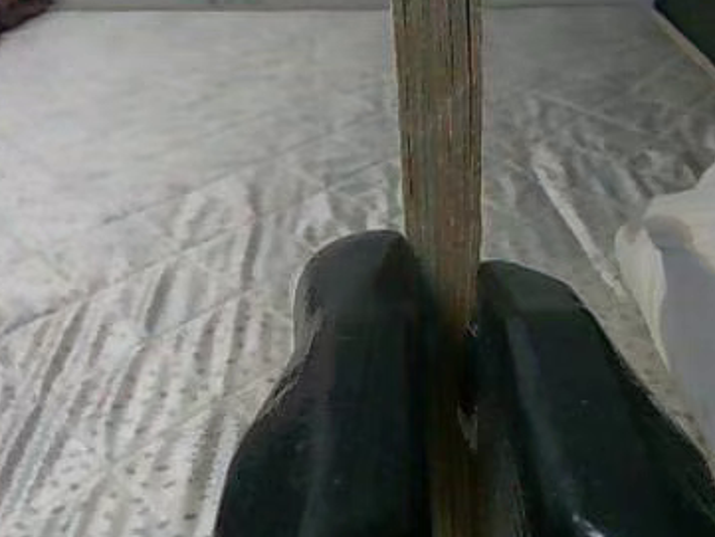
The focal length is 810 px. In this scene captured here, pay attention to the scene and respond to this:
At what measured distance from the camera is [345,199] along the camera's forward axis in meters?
0.856

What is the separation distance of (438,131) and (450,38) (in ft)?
0.036

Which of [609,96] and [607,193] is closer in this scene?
[607,193]

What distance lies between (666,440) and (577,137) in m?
0.947

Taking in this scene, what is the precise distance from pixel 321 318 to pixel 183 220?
2.507 ft

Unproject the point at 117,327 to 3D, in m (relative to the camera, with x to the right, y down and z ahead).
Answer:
(-0.205, 0.050, 0.695)

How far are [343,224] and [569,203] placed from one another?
0.245m

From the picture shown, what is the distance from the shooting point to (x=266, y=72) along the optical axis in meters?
1.131

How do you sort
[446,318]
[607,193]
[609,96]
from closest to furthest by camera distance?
1. [446,318]
2. [607,193]
3. [609,96]

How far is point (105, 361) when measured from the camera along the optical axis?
664mm

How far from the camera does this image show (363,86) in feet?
3.555

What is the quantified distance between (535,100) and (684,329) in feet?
1.737

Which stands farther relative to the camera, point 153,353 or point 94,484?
point 153,353

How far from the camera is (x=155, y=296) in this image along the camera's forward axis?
0.729 metres

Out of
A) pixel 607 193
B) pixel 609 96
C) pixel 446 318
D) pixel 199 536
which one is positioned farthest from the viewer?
pixel 609 96

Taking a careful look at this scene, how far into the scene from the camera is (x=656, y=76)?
110.1 centimetres

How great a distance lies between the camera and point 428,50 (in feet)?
0.300

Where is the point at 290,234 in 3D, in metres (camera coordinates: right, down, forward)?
(-0.068, -0.035, 0.803)

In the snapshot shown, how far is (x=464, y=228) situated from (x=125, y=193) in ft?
2.702

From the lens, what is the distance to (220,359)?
66.4cm

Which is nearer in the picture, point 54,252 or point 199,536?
point 199,536

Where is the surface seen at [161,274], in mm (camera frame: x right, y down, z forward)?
(-183, 4, 756)

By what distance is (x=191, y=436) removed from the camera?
23.51 inches
